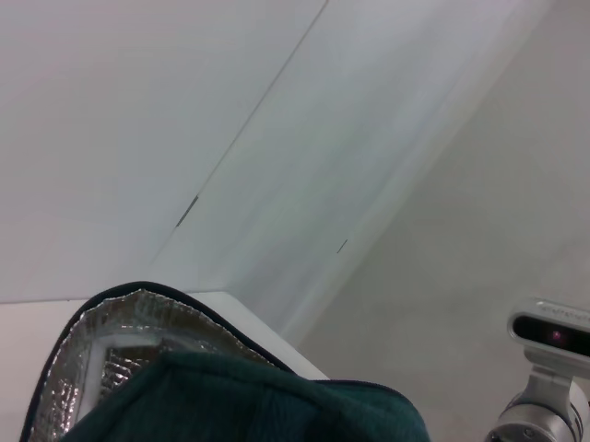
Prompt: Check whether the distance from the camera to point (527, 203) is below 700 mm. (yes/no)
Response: no

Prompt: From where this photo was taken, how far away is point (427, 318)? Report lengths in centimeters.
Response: 160.2 cm from the camera.

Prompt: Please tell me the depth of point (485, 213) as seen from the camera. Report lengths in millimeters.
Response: 1585 mm or so.

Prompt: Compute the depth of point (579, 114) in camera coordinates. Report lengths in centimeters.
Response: Depth: 154.2 cm.

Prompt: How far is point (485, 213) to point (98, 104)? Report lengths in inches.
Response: About 53.1 in, straight-line.

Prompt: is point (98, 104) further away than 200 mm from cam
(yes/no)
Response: yes

